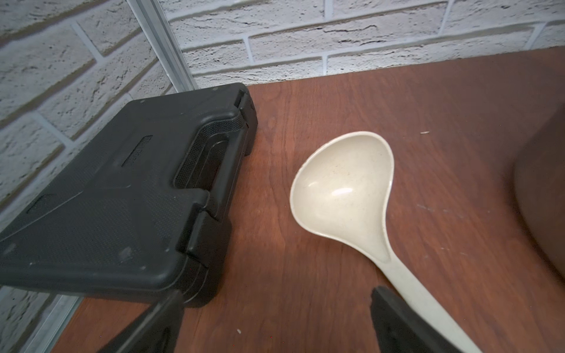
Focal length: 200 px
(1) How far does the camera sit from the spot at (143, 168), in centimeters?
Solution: Roughly 17.7cm.
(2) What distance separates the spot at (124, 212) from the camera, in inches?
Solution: The camera is 5.8in from the spot at (124, 212).
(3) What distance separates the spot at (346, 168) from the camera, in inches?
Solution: 6.9in from the camera.
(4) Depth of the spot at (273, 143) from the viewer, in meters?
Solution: Around 0.268m.
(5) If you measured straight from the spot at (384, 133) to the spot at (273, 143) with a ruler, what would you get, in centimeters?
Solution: approx 14.0cm
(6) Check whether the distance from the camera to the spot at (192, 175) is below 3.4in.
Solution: No
